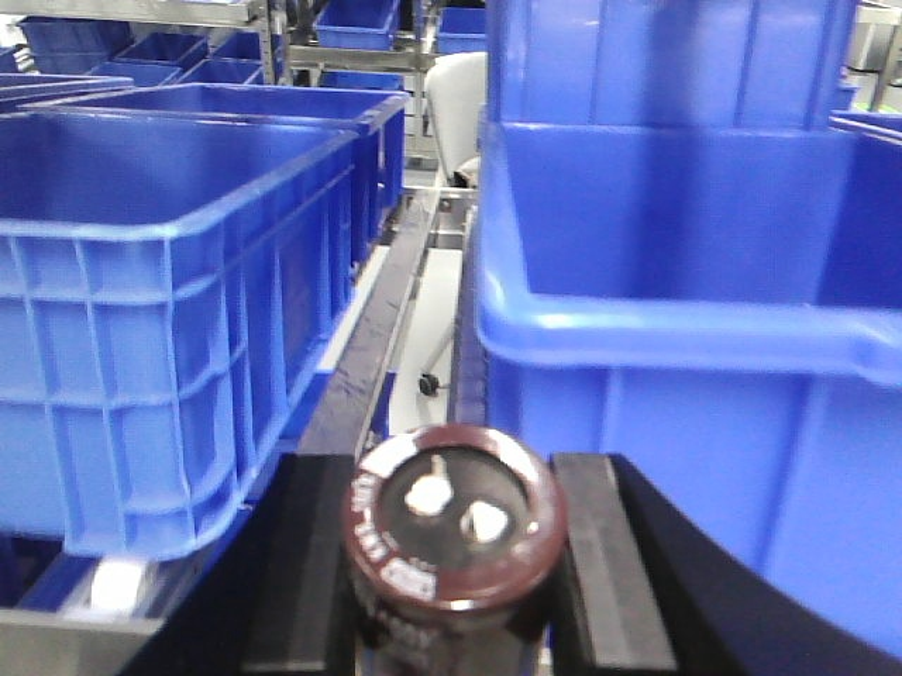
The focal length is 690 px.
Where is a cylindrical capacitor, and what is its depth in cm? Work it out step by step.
Pixel: (455, 520)
Endpoints: (347, 549), (560, 549)
Size in pixels = 560 - 347 = 213 px
Physical size ≈ 2.6 cm
Depth = focal length * physical size / size in pixels = 690 * 2.6 / 213 = 8.4 cm
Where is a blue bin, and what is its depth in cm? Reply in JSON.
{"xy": [167, 323], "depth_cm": 29.4}
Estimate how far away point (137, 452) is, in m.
0.32
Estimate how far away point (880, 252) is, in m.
0.56
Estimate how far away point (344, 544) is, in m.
0.09
